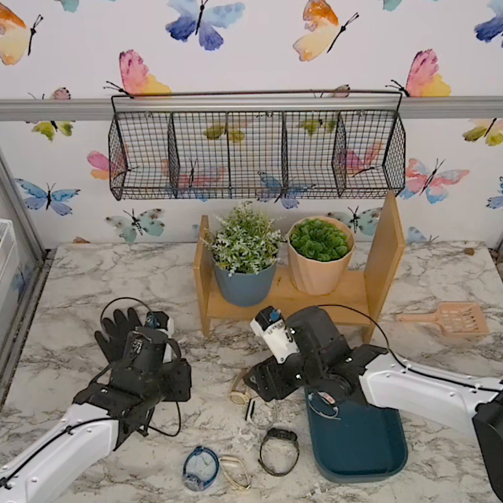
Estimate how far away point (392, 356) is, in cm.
65.5
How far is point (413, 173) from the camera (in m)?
1.117
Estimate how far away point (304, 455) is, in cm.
90.2
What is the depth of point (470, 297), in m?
1.142
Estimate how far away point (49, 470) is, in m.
0.495
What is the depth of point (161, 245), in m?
1.244
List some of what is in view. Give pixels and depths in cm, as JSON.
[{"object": "black digital watch", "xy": [282, 432], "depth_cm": 87.4}, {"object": "blue round watch", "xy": [201, 465], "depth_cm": 89.0}, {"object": "dark teal storage box", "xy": [375, 447], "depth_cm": 89.7}, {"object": "blue plant pot", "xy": [247, 289], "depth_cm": 104.4}, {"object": "green leafy plant", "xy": [243, 243], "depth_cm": 90.6}, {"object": "pink plant pot", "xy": [320, 248], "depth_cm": 97.7}]
